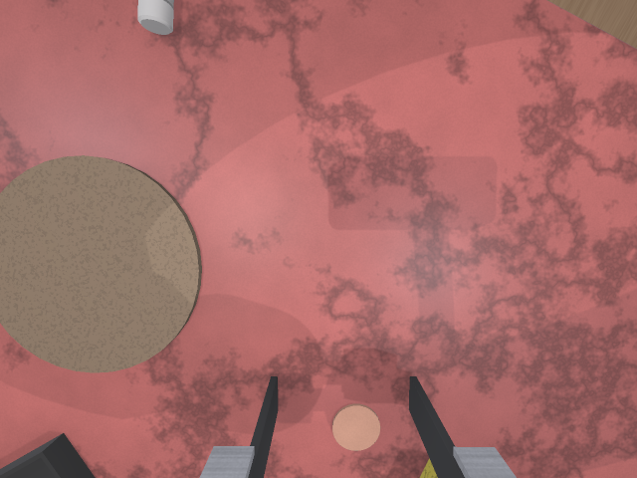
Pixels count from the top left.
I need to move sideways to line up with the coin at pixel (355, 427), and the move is 6 mm right.
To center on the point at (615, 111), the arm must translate right.
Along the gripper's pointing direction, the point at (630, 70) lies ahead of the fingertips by 6 mm.
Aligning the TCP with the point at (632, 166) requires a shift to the right.
